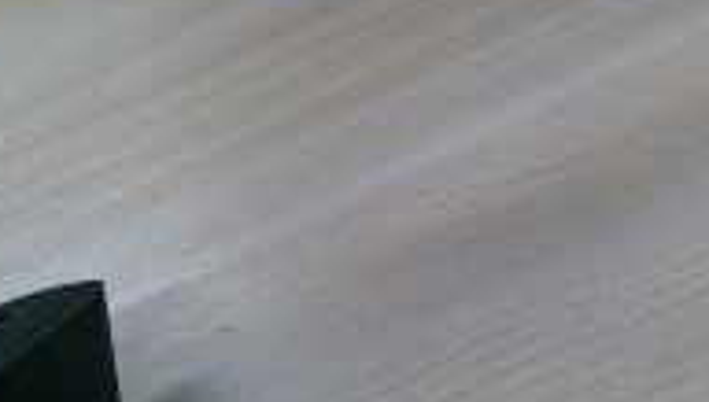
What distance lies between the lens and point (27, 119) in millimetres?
180

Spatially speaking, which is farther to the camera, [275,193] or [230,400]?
[275,193]

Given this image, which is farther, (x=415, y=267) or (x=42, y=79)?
(x=42, y=79)

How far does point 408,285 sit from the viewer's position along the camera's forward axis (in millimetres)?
151

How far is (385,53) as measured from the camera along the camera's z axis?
18.1 cm

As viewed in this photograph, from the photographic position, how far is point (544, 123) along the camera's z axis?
0.17 metres

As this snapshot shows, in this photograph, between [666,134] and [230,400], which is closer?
[230,400]

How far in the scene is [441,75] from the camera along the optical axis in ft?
0.58

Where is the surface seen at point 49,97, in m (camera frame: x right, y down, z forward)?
(-0.065, -0.022, 0.182)

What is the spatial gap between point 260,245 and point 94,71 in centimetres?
5.9

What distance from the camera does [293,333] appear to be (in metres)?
0.15

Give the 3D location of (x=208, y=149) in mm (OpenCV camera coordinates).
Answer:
(-30, -10, 171)

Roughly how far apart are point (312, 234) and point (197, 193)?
2.5 centimetres

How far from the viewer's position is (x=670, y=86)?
0.559ft

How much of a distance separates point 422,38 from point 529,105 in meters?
0.03

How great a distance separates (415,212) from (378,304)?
0.02 meters

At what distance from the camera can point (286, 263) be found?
0.16m

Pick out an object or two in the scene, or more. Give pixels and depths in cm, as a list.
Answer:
- bare wooden table (481,108): 17.1 cm
